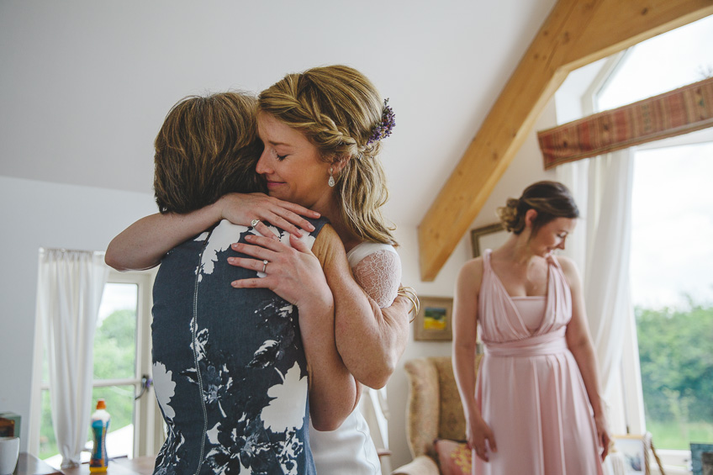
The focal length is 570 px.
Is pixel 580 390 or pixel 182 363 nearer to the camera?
pixel 182 363

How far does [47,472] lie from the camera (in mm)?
2357

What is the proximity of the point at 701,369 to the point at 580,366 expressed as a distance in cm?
157

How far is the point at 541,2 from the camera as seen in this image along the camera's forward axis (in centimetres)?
365

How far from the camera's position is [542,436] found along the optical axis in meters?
2.29

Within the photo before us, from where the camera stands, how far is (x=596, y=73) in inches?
168

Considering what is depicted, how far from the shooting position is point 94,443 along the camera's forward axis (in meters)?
2.60

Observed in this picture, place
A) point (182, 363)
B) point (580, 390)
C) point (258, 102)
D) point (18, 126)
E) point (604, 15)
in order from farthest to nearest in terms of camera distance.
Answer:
point (604, 15) > point (18, 126) > point (580, 390) > point (258, 102) > point (182, 363)

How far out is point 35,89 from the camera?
272cm

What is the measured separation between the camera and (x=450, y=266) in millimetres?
4922

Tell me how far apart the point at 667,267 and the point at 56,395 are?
376 centimetres

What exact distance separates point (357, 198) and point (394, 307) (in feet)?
0.73

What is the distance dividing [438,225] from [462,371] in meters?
2.24

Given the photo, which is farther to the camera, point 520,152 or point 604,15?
point 520,152

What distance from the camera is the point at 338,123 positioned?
100 centimetres

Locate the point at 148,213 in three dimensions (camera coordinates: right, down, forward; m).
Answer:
(-1.26, -0.15, 3.43)

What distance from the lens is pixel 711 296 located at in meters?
3.46

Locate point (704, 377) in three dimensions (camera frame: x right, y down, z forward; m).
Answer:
(2.14, 0.86, 3.48)

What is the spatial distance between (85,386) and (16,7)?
1929 millimetres

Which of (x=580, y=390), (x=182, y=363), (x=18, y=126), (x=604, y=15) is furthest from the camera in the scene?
(x=604, y=15)

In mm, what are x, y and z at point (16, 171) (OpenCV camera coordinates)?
(-1794, -350, 2988)

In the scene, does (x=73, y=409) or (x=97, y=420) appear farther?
(x=73, y=409)

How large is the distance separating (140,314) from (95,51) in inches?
75.6
